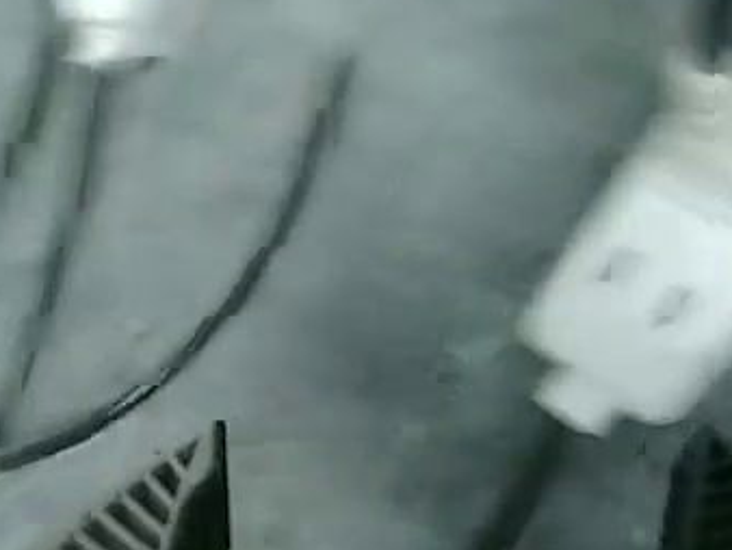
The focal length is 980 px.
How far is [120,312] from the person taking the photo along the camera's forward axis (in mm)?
222

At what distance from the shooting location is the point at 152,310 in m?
0.219

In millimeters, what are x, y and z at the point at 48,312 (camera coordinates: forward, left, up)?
(232, 76, -9)

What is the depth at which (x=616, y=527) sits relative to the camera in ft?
0.550

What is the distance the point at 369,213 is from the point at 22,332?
9.3 centimetres

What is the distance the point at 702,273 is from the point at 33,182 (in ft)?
0.545

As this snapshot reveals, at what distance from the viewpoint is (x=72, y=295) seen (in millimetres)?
230

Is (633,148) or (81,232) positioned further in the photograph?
(81,232)

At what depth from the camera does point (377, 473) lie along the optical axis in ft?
0.614

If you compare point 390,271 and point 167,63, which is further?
point 167,63

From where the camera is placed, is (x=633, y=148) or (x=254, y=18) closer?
(x=633, y=148)

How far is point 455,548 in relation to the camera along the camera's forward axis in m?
0.178

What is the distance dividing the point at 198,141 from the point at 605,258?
10.5 centimetres

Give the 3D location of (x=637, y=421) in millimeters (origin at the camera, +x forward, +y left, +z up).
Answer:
(170, -47, -25)

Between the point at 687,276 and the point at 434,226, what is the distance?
0.185 feet

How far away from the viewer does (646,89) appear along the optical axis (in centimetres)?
18.5

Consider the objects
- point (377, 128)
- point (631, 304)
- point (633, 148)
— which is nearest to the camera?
point (631, 304)

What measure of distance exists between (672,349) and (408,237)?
0.200 ft

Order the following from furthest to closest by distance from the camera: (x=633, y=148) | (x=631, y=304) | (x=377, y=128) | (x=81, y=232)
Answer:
1. (x=81, y=232)
2. (x=377, y=128)
3. (x=633, y=148)
4. (x=631, y=304)

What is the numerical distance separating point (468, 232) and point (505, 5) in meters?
0.049

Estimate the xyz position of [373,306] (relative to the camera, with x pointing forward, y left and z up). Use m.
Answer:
(0.197, -0.002, -0.006)

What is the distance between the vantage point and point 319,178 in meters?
0.210

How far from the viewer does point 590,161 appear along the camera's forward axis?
18.6cm
